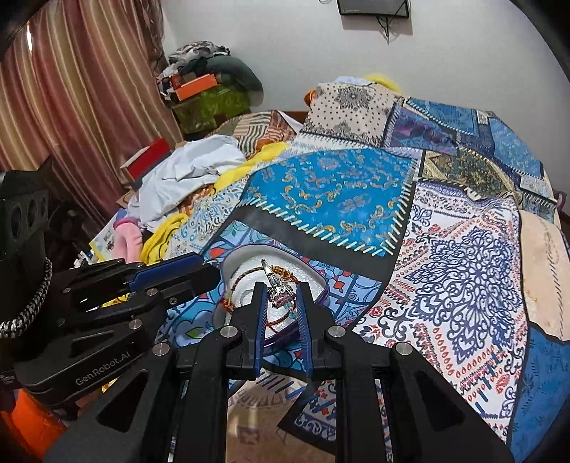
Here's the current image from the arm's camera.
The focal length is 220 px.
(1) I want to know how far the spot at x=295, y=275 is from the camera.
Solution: 19.0 cm, roughly.
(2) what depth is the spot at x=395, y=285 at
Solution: Depth: 17.4 cm.
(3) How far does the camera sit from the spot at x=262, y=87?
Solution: Looks like 142.0 cm.
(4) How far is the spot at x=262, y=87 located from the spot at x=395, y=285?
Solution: approx 173.9 cm
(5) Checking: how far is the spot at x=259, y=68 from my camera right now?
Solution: Estimated at 129.1 cm.
